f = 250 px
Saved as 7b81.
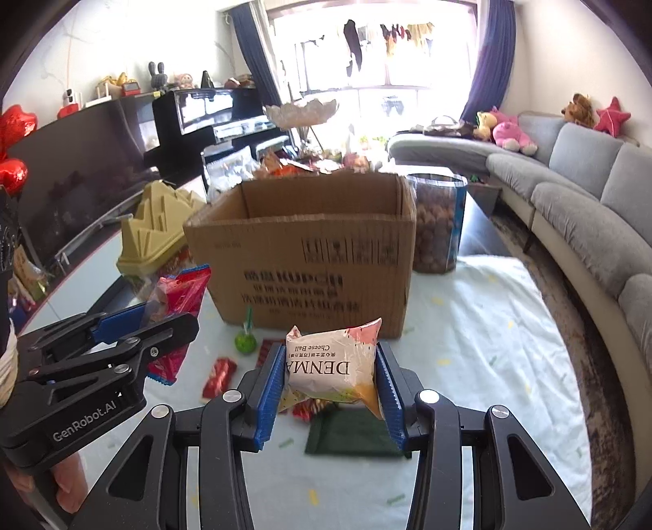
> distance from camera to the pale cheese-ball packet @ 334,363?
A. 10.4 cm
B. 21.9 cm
A. 10.4 cm
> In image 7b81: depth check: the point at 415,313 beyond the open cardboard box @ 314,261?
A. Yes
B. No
A. Yes
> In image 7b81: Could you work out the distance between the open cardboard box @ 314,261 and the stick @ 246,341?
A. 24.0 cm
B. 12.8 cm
B. 12.8 cm
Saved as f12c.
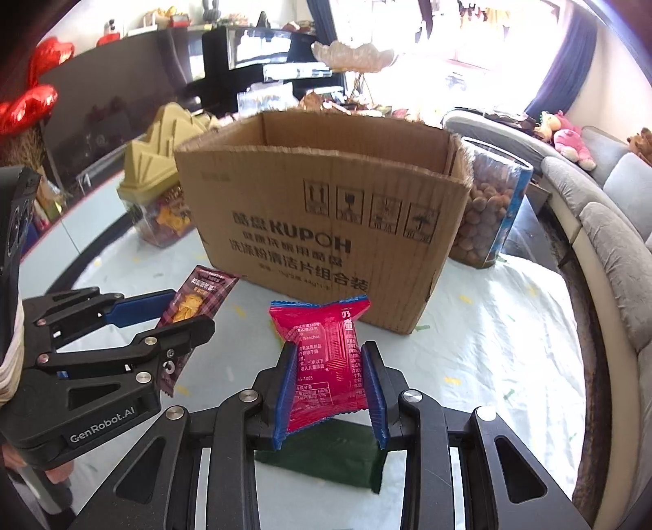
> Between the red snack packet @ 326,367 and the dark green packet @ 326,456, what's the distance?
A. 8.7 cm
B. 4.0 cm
A. 8.7 cm
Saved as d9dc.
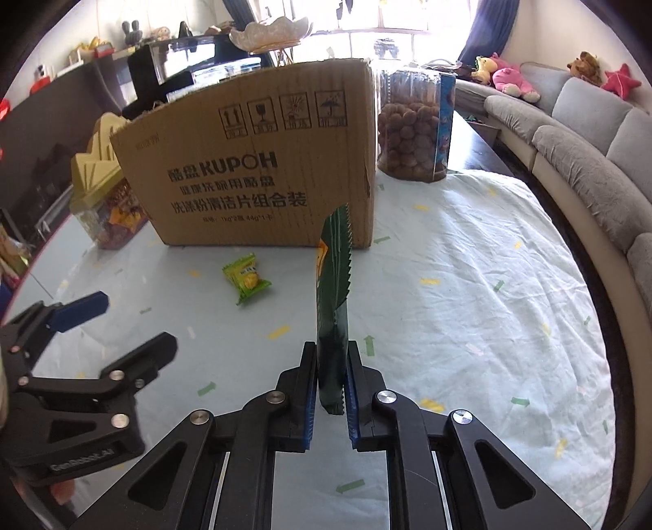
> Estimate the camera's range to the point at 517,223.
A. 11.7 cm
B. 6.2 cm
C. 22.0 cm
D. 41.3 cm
C. 22.0 cm
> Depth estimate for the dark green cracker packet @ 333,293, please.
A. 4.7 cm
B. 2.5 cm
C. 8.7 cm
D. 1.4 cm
C. 8.7 cm
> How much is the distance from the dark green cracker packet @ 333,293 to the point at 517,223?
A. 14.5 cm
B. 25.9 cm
B. 25.9 cm
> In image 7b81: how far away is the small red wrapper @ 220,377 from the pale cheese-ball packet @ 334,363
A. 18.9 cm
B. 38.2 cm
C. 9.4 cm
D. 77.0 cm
A. 18.9 cm
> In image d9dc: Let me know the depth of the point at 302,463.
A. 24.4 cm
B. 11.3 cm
B. 11.3 cm
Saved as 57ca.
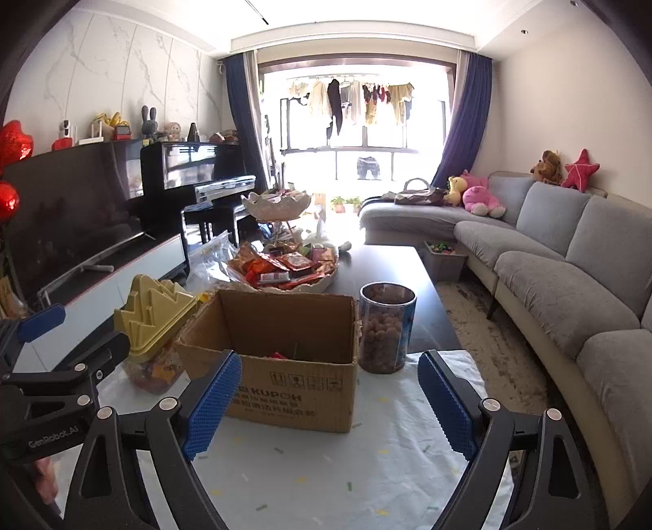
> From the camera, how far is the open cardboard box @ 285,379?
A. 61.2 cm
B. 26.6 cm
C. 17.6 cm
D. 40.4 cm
B. 26.6 cm
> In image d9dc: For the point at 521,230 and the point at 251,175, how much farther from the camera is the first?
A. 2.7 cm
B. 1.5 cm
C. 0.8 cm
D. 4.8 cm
D. 4.8 cm
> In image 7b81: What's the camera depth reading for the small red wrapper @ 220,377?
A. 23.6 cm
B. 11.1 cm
A. 23.6 cm
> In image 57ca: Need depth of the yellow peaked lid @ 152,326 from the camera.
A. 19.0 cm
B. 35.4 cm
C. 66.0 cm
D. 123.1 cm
B. 35.4 cm
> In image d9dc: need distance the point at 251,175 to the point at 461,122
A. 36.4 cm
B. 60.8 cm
B. 60.8 cm
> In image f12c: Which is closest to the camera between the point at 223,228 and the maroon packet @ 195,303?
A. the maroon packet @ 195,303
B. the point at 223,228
A. the maroon packet @ 195,303
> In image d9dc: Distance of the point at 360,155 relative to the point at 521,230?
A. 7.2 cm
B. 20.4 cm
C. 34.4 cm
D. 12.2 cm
B. 20.4 cm
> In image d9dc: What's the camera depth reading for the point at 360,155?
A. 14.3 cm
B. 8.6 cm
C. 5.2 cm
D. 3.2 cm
A. 14.3 cm
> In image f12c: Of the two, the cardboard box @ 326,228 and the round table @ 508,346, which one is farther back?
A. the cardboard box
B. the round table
B. the round table
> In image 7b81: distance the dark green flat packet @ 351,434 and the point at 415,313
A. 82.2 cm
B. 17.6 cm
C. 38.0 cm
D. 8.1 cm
B. 17.6 cm
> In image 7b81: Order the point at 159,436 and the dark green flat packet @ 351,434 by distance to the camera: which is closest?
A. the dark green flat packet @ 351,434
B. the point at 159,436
B. the point at 159,436
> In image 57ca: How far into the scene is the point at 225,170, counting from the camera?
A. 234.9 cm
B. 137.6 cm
A. 234.9 cm
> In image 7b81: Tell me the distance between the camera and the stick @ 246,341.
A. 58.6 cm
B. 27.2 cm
B. 27.2 cm
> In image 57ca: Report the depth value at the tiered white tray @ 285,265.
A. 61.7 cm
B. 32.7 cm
A. 61.7 cm
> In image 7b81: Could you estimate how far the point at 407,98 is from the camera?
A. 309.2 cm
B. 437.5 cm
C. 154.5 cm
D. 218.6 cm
A. 309.2 cm
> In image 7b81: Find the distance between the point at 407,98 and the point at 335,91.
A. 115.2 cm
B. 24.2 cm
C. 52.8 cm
A. 115.2 cm
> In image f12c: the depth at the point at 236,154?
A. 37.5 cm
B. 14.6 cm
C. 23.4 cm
B. 14.6 cm
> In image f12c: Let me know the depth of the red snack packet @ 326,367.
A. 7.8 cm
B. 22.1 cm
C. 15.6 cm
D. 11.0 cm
D. 11.0 cm
